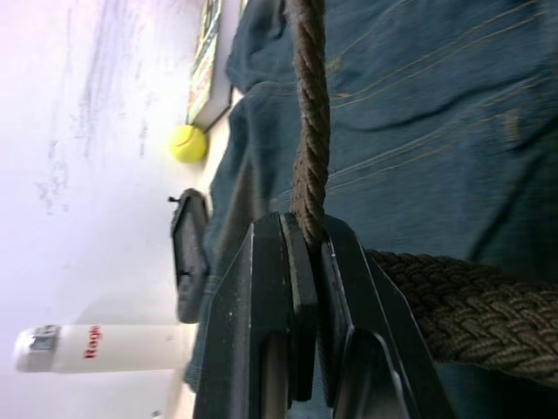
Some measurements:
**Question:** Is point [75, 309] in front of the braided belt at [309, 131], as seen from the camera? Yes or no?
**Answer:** No

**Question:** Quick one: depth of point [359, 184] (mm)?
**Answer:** 196

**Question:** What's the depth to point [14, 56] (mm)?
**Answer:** 529

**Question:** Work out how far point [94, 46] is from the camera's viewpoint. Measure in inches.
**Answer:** 22.6

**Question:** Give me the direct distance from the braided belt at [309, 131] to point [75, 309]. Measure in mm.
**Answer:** 587

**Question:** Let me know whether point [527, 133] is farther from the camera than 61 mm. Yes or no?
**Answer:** Yes

